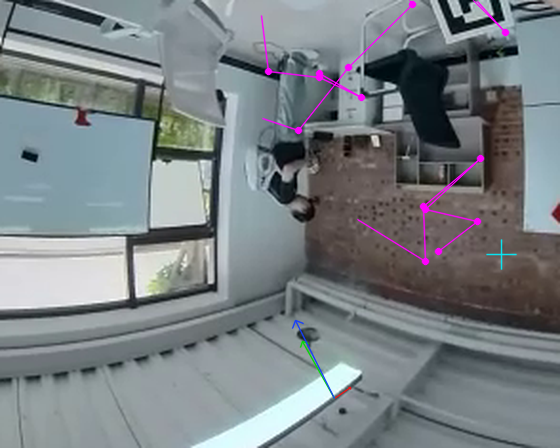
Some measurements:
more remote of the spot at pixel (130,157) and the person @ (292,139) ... The person @ (292,139).
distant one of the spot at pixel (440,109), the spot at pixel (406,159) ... The spot at pixel (406,159).
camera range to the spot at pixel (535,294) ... 2.15 m.
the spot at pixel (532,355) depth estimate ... 1.90 m.
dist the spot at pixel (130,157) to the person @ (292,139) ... 1.47 m.
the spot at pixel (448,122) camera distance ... 1.87 m.
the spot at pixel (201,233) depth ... 3.41 m.
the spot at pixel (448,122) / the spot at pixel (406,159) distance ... 1.11 m.
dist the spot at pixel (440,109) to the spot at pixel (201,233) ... 2.78 m.
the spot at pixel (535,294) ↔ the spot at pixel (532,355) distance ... 0.60 m.
